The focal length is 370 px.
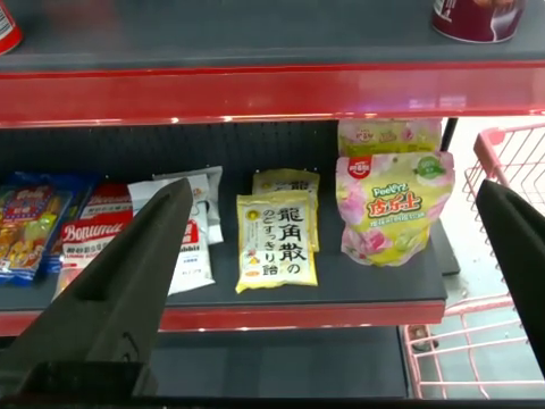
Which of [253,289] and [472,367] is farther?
[472,367]

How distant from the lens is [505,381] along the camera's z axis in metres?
0.99

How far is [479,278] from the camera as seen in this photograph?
120.0cm

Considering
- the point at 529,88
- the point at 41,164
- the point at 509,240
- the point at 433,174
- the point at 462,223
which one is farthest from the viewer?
the point at 462,223

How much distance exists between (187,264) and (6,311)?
0.29 metres

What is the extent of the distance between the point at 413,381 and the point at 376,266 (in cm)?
44.4

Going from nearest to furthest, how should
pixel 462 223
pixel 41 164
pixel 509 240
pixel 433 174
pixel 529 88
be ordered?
pixel 509 240 → pixel 529 88 → pixel 433 174 → pixel 41 164 → pixel 462 223

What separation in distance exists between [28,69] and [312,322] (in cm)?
53.1

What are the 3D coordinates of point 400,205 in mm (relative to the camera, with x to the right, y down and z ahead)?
(211, 1, 589)

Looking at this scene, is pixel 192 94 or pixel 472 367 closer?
pixel 192 94

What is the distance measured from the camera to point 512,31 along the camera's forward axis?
1.031ft

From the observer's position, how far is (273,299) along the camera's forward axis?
0.63 m

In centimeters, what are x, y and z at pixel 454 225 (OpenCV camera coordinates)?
(68.2, 7.9, 131.7)

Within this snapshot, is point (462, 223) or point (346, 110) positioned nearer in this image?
point (346, 110)

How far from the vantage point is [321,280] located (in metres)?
0.66

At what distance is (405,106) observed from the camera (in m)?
0.32

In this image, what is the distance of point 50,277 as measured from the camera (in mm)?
672

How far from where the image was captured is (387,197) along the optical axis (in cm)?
58.0

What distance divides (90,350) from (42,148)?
0.83 meters

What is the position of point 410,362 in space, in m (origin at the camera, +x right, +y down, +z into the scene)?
(0.364, 0.417, 0.937)

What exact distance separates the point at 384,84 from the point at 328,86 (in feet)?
0.16

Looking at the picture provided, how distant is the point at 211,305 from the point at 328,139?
378 mm

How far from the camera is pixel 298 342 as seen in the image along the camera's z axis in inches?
38.56
